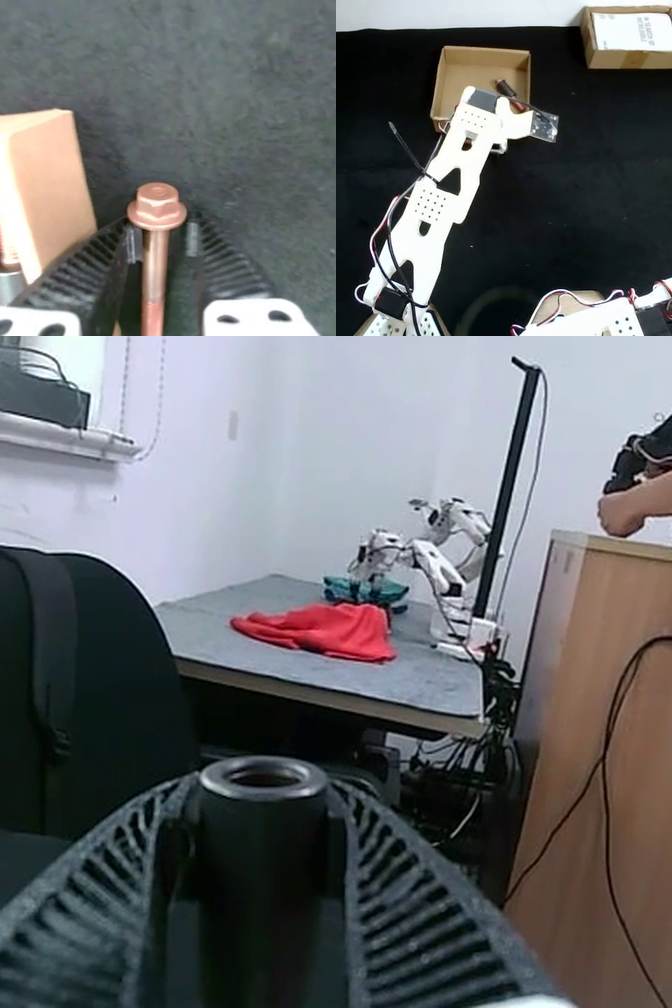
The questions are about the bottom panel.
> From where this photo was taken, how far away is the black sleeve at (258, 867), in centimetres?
about 12.0 cm
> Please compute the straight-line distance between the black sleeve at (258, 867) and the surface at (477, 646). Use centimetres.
about 133.7 cm
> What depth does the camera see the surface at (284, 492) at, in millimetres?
about 1916 mm
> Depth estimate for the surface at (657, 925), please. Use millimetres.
about 1068 mm
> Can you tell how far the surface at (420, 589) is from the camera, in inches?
about 76.4 in
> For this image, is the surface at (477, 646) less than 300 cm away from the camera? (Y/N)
Y
